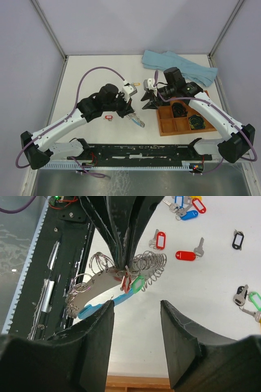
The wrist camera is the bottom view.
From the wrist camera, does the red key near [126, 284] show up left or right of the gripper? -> Left.
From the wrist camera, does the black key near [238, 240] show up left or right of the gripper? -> Right.
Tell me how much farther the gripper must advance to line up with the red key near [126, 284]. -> 6 centimeters.
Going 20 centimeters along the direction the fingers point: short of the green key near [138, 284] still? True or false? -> False.
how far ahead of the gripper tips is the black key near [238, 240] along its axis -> 28 centimeters.
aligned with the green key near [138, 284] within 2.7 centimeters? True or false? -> False.
